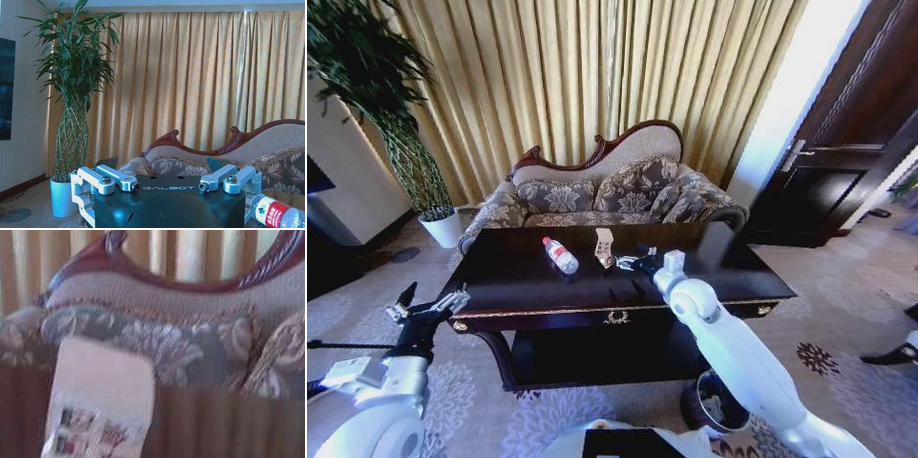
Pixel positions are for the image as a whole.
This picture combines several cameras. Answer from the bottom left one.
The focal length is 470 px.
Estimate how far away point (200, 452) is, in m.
0.37
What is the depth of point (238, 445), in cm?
37.6
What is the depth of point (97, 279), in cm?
168.0
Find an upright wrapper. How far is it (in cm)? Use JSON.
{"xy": [93, 433], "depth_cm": 32.0}
